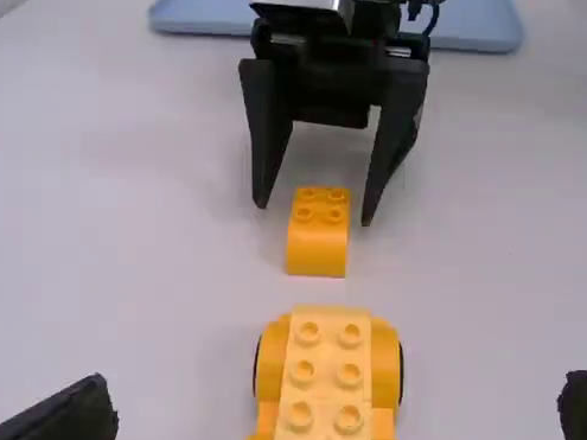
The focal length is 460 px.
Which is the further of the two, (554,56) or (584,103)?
(554,56)

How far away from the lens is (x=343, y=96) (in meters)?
0.282

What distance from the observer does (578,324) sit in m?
0.217

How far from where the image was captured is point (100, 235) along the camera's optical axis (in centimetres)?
27.6

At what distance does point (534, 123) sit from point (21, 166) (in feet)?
1.219

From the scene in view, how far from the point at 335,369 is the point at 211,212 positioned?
0.149 meters

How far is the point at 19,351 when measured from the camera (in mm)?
224

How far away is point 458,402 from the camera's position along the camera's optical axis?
193mm

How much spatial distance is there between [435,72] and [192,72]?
0.216 metres

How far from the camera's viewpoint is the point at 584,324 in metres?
0.217

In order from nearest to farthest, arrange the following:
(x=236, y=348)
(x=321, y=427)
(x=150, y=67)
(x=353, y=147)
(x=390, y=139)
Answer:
1. (x=321, y=427)
2. (x=236, y=348)
3. (x=390, y=139)
4. (x=353, y=147)
5. (x=150, y=67)

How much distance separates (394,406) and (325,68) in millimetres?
176

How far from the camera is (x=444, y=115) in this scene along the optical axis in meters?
0.358

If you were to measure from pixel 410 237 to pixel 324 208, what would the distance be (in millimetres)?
55

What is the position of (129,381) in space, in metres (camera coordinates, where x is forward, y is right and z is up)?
(0.210, -0.072, -0.072)

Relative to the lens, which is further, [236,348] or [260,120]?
[260,120]

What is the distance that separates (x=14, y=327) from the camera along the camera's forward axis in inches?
9.19

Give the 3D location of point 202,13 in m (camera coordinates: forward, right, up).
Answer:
(0.495, -0.094, 0.215)

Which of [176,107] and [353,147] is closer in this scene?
[353,147]

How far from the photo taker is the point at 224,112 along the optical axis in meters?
0.369

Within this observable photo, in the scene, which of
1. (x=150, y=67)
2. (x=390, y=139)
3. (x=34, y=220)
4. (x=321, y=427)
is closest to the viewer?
(x=321, y=427)

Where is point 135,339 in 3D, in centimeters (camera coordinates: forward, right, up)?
(22.5, -7.4, -5.7)

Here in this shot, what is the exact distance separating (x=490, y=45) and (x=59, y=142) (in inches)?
14.93
